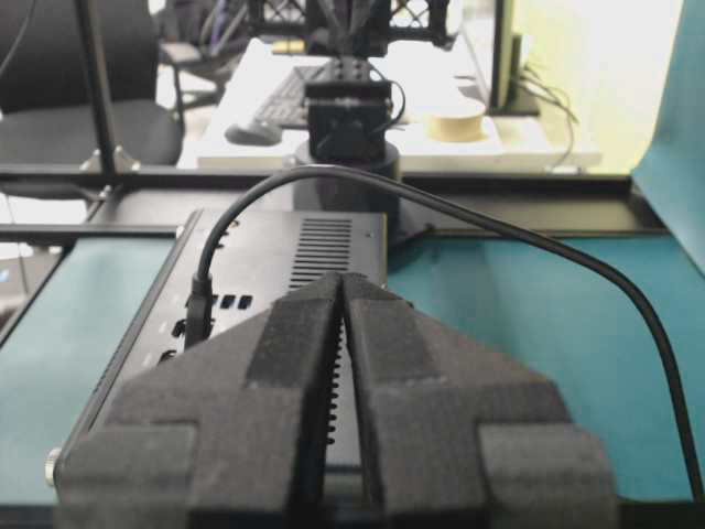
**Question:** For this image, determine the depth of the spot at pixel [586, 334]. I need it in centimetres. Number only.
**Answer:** 52.1

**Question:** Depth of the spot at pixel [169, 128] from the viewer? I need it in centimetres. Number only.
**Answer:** 161.9

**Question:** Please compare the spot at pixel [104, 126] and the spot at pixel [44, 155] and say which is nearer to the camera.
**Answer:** spot at pixel [104, 126]

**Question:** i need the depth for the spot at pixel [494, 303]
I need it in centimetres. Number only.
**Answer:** 55.4

